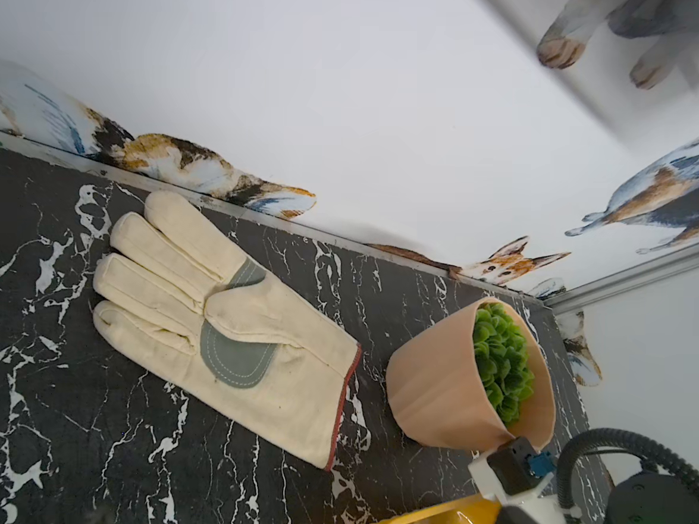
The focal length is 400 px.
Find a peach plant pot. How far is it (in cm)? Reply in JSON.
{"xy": [435, 389], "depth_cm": 37.1}
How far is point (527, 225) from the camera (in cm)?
55.0
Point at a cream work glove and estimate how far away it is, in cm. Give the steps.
Position in the image: (197, 313)
Edges: (111, 242), (338, 429)
Size in the image = sqrt((338 - 111)**2 + (429 - 242)**2) = 294 px
Physical size ~ 24.3 cm
Distance from the camera = focal length * physical size / size in the image = 400 * 24.3 / 294 = 33.1 cm
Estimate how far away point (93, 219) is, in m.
0.310
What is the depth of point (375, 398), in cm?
42.5
